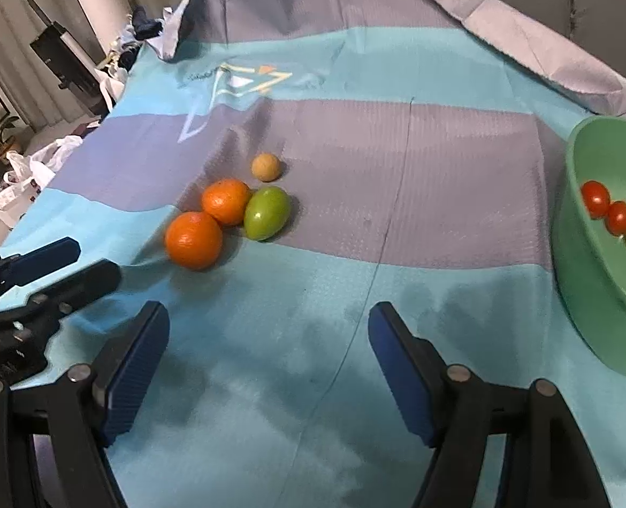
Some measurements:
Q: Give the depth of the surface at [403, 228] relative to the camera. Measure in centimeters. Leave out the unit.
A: 23.9
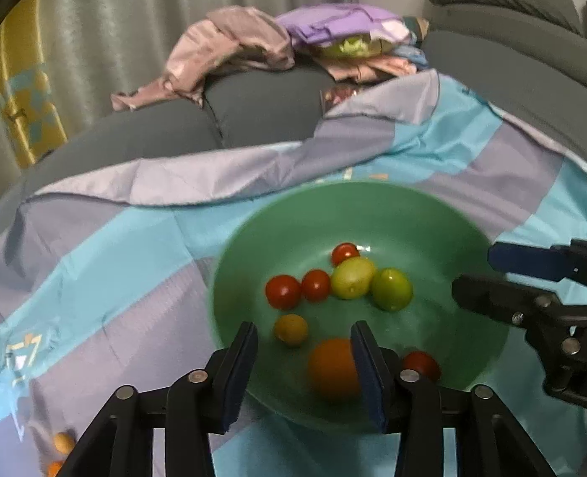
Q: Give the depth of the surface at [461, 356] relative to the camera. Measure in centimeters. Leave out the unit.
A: 13.8
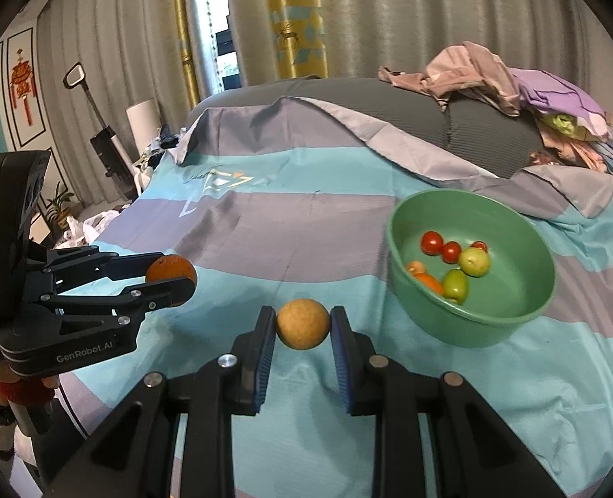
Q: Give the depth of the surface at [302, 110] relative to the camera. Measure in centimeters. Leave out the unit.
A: 54.5
